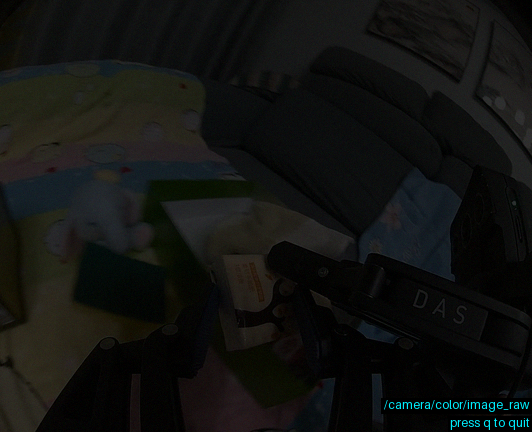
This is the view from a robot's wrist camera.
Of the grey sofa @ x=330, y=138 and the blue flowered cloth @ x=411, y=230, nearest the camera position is the blue flowered cloth.
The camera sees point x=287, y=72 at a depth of 110 cm.
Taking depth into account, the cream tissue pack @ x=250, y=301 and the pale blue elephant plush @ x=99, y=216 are 15 cm apart.
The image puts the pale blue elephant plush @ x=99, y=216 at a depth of 15 cm.
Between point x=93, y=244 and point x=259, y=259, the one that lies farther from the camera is point x=93, y=244.
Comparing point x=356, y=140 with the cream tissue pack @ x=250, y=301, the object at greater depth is point x=356, y=140.
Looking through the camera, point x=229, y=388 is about 15 cm away.
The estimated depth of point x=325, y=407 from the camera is 16 cm.
